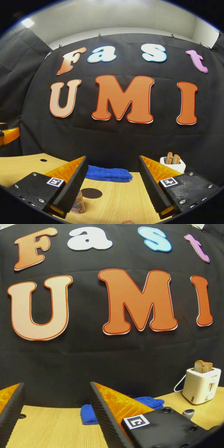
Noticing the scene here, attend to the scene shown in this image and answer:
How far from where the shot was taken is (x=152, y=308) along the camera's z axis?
58.5 cm

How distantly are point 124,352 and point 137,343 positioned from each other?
0.07 meters

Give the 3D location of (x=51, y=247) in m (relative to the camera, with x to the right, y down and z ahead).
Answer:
(-0.269, -0.541, 0.564)

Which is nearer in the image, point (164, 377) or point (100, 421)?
point (100, 421)

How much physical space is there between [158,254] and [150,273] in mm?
169

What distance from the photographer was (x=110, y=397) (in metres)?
0.12

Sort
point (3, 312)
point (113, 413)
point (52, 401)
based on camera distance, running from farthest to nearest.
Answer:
point (52, 401) > point (3, 312) > point (113, 413)

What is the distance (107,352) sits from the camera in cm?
59.0

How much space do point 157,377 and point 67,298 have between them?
0.58m

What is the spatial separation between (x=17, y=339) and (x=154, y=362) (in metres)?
0.63

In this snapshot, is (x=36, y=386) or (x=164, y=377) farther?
(x=164, y=377)

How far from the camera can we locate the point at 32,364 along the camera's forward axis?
1.796 ft

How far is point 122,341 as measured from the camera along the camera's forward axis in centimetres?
58.6

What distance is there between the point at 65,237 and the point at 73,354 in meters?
0.73

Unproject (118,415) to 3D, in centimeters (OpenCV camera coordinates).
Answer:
(1.1, 6.6, 9.0)

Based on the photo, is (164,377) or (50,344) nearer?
(50,344)

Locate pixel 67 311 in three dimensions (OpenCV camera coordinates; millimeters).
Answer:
(-185, -117, 562)

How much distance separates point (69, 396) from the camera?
58.9 centimetres

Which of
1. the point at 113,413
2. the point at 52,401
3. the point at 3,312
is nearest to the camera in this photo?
the point at 113,413

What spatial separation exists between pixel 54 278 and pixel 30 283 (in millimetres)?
118

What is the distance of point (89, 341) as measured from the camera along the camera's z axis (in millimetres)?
580

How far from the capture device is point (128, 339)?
0.58 metres

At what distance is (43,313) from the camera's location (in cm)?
55.3
